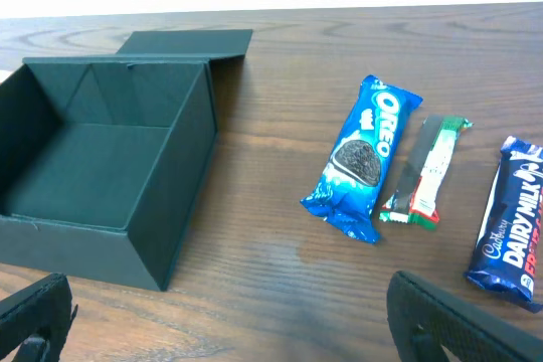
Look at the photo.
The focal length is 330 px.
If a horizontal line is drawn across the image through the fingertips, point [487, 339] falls below it.
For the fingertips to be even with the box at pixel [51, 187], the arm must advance 0.211 m.
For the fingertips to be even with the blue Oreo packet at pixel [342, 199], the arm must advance 0.128 m.
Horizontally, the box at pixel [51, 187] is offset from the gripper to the left.
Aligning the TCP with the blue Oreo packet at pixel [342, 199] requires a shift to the right.
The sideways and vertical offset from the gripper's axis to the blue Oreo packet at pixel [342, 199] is 0.081 m to the right and 0.035 m down.
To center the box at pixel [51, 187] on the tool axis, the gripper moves 0.169 m to the left and 0.067 m down.
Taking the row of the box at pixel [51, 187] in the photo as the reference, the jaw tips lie below it.
